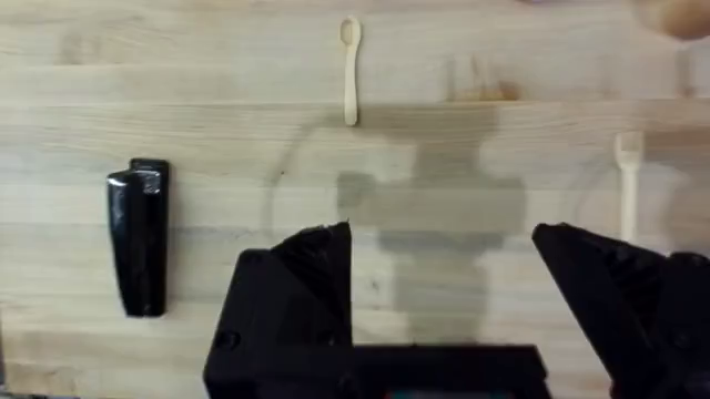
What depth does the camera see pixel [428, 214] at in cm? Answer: 44 centimeters
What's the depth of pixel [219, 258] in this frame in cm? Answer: 47 centimeters
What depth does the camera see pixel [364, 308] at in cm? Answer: 46 centimeters
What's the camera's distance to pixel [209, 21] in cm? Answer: 44 centimeters
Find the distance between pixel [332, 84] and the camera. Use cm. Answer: 43 centimeters
